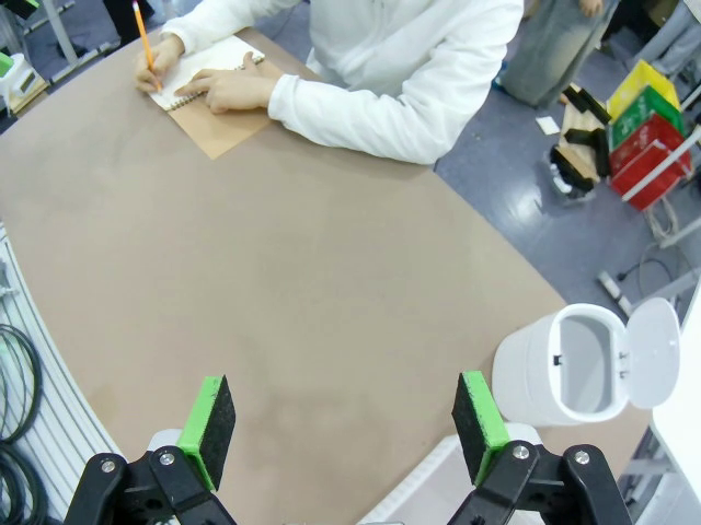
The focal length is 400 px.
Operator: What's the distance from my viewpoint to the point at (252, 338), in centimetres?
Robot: 47.5 cm
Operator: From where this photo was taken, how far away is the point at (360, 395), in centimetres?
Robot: 46.7 cm
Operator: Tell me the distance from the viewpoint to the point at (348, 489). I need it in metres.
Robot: 0.423 m
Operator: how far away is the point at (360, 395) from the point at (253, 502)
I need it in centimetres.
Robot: 18.6 cm
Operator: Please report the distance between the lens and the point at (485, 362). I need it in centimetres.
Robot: 50.3 cm
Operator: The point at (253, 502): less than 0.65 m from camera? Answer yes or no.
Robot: yes
